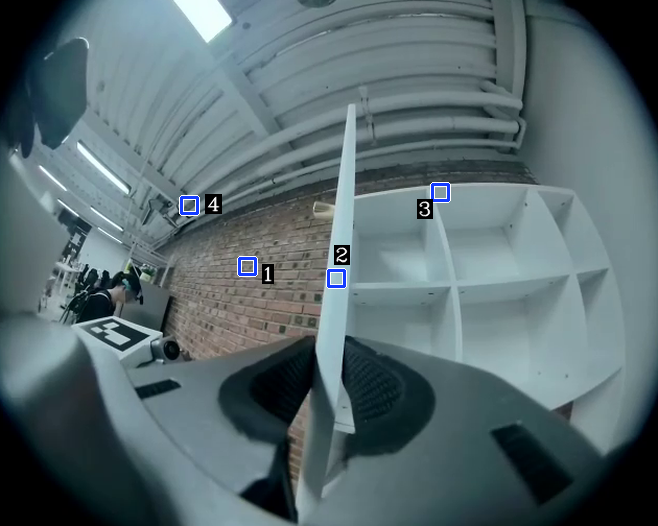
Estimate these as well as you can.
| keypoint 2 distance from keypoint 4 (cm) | 244.1 |
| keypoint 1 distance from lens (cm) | 102.9 |
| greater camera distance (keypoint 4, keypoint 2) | keypoint 4 |
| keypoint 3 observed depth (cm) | 41.7 |
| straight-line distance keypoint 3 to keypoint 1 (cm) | 113.7 |
